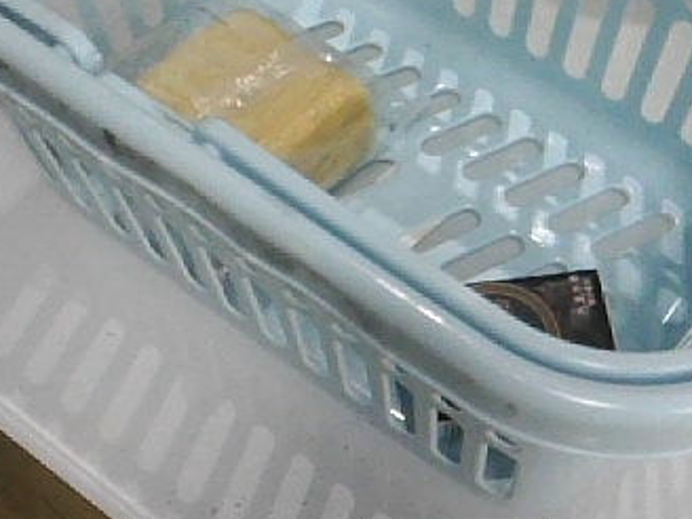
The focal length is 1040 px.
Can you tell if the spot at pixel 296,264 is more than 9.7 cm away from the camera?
Yes.
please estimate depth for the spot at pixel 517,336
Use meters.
Approximately 0.208 m.
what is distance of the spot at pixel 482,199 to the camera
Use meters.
0.437 m from the camera.
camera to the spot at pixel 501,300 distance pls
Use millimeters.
Its depth is about 381 mm.
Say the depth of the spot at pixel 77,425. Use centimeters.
Close to 39.9 cm.
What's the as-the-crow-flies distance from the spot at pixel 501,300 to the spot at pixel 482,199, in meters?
The distance is about 0.069 m.
